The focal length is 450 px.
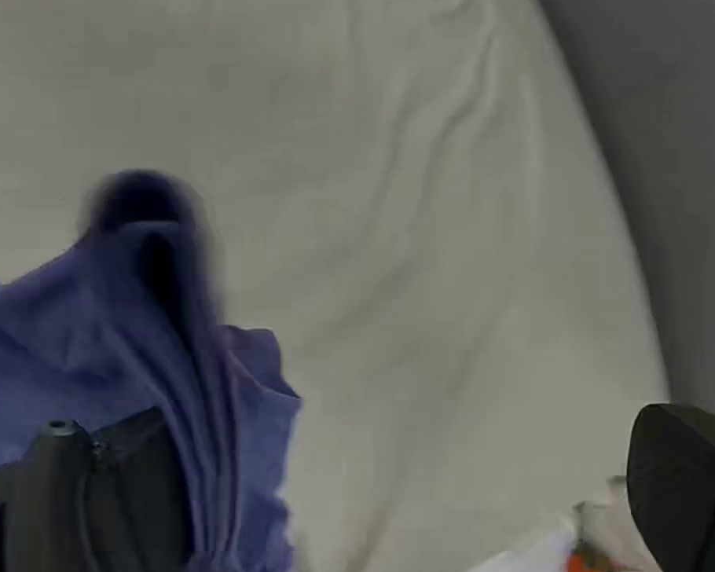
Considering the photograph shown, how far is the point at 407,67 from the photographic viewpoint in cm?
48.7

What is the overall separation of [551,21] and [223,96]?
109.6 cm

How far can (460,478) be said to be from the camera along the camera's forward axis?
37.5 centimetres

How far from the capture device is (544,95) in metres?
0.765

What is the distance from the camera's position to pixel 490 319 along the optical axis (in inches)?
18.03

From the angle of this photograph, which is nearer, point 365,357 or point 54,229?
point 54,229

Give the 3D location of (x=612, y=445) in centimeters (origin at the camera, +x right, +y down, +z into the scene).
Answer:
(35.4, 24.8, 55.8)

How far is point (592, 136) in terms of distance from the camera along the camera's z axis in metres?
0.896

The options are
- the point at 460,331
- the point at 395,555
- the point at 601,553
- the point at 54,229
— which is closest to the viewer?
the point at 54,229

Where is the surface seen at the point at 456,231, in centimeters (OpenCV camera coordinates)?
(10.4, -5.6, 46.0)

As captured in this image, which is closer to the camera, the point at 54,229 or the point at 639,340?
the point at 54,229

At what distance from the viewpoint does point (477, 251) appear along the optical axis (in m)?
0.474

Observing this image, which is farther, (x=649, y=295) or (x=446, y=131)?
(x=649, y=295)

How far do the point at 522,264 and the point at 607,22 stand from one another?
82.4cm

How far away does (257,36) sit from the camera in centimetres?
35.0

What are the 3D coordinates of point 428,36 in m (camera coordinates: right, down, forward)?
(0.093, -0.341, 0.542)

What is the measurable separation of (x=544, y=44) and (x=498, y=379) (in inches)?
34.53

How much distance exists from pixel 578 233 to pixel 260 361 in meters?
0.574

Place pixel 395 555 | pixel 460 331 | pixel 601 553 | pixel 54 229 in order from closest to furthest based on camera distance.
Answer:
pixel 54 229 < pixel 395 555 < pixel 460 331 < pixel 601 553

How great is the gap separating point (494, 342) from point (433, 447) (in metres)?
0.140

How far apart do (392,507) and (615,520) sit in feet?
1.769

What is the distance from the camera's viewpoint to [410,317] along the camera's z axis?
385mm

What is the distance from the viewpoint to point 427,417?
14.52 inches
